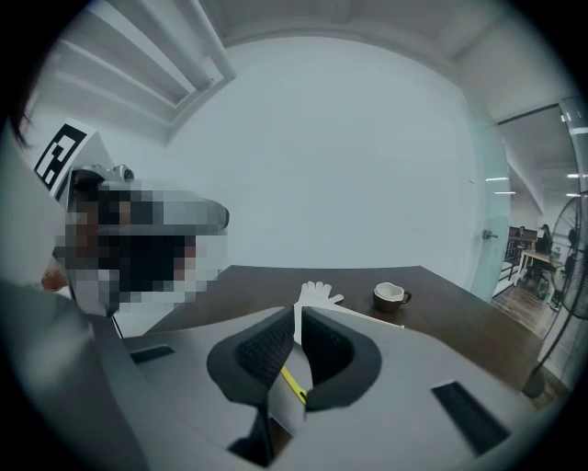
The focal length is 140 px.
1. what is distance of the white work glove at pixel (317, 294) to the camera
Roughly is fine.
53 cm.
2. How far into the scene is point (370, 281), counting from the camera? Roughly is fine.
62 cm.
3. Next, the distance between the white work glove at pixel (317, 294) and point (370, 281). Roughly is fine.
29 cm.
